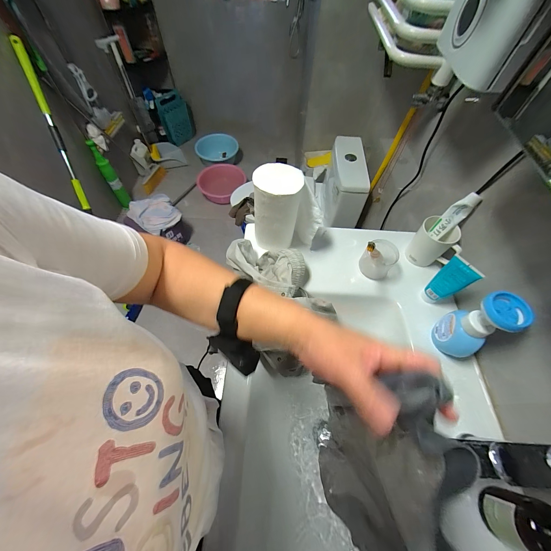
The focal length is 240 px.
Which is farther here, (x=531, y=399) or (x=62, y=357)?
(x=531, y=399)

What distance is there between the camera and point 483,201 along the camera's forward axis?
0.517 meters

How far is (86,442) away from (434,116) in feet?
3.167

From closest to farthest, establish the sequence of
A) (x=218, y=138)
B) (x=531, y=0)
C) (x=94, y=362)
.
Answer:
(x=94, y=362), (x=531, y=0), (x=218, y=138)

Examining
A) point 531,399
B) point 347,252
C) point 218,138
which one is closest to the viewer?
point 531,399

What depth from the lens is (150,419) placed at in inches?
7.14

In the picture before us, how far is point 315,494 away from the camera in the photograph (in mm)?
481

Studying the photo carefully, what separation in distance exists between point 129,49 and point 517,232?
234.6 cm

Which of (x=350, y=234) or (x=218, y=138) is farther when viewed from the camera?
(x=218, y=138)

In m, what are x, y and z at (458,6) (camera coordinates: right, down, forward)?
(0.313, -0.460, 0.414)

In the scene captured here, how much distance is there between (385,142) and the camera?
4.029 feet

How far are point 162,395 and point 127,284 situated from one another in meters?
0.124

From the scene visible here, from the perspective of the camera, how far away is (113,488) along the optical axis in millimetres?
151

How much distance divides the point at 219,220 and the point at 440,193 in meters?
1.388

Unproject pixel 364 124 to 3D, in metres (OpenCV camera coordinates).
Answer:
(0.500, -0.844, 1.356)

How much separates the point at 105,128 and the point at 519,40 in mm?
1945

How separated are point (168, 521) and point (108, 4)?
2453mm

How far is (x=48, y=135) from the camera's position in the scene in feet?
3.727

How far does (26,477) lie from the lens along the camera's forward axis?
0.124m

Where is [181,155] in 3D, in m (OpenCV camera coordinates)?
(-0.843, -1.076, 2.170)

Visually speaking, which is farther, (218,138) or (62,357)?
(218,138)

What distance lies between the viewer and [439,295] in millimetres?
538

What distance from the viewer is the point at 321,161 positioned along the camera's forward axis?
1.564 meters
